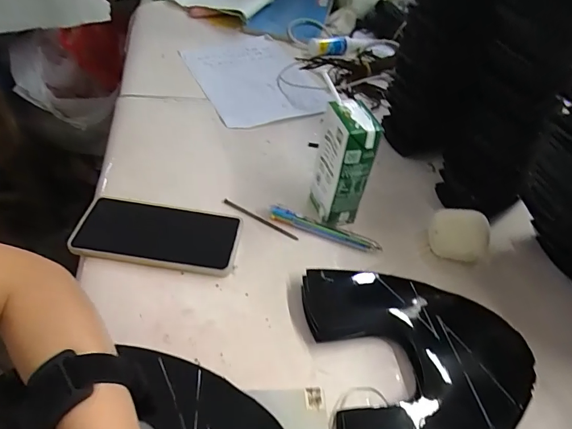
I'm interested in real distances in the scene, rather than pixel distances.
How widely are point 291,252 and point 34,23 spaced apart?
88.6 cm

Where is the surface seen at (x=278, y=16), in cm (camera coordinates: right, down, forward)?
(-1.5, -41.0, 83.4)

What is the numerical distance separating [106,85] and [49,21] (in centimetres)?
27.7

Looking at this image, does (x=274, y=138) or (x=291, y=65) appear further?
(x=291, y=65)

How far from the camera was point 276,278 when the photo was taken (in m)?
0.403

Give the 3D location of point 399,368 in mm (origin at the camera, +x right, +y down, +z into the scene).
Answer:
(100, 136, 353)

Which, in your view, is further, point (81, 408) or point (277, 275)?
point (277, 275)

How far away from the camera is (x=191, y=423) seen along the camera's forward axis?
28.8cm

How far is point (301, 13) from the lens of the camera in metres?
0.831

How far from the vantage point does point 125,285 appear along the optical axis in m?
0.386

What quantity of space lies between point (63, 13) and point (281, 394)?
0.949 m

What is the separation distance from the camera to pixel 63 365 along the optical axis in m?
0.245

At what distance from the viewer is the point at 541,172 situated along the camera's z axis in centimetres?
40.7

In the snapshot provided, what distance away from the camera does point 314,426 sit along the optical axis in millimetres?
297

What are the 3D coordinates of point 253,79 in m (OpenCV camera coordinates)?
(-0.056, -0.232, 0.695)

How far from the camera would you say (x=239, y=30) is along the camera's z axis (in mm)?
824

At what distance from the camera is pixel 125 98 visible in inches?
23.72

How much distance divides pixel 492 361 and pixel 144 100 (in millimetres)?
556

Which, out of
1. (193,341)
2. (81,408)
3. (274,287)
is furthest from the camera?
(274,287)

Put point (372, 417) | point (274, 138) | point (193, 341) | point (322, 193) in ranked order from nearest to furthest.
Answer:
1. point (372, 417)
2. point (193, 341)
3. point (322, 193)
4. point (274, 138)

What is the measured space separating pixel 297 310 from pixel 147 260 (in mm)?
156

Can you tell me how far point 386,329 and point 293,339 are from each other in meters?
0.085

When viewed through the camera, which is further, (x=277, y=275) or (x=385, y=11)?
(x=385, y=11)
